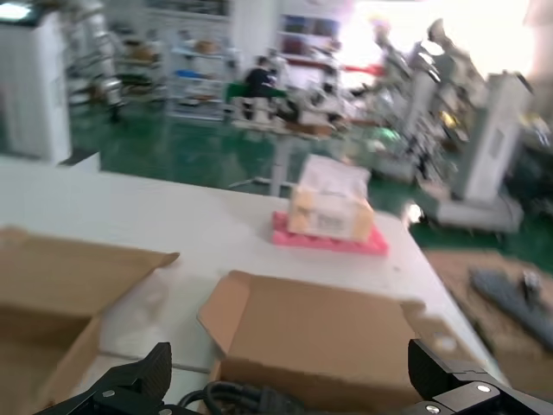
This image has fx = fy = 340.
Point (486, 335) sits 103.1 cm from the camera.
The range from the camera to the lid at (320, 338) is 39.2 cm.
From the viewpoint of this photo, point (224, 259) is 59.0 cm away.
